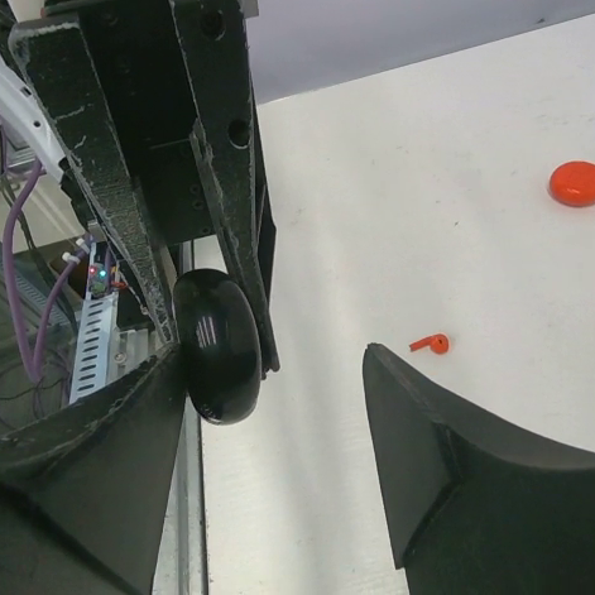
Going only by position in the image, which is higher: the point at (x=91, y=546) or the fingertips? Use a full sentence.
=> The fingertips are higher in the image.
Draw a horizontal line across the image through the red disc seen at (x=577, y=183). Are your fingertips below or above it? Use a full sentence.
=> In the image, the fingertips are below the red disc seen at (x=577, y=183).
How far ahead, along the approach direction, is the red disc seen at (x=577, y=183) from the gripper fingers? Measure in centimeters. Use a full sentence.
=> In the gripper's forward direction, the gap from the tips to the red disc seen at (x=577, y=183) measures 29.3 centimeters.
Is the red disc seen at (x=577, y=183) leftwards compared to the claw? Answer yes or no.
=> No.
